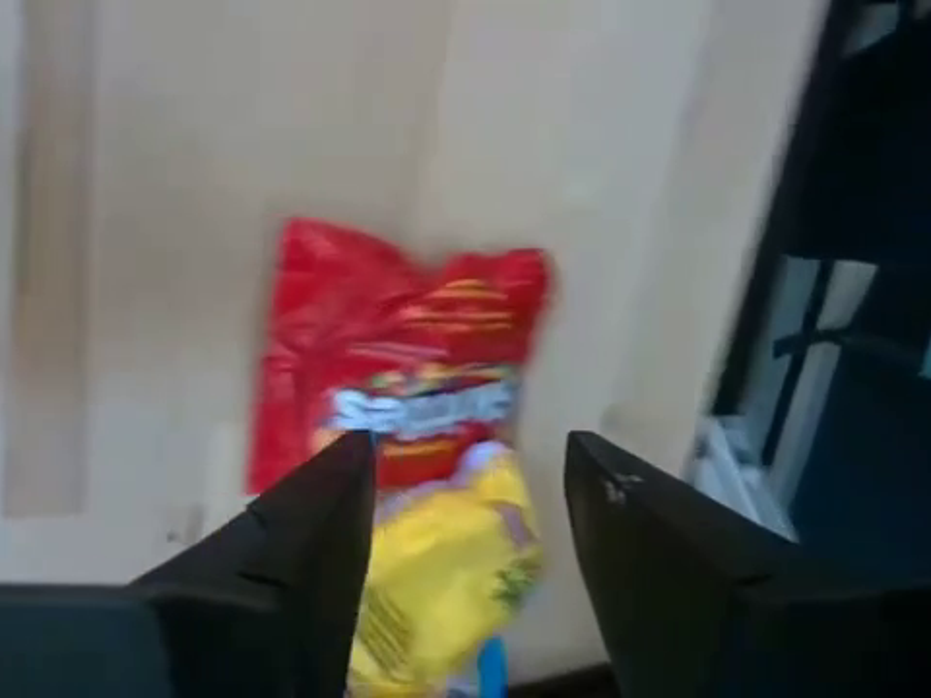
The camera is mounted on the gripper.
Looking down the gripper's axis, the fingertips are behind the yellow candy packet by 5.4cm.
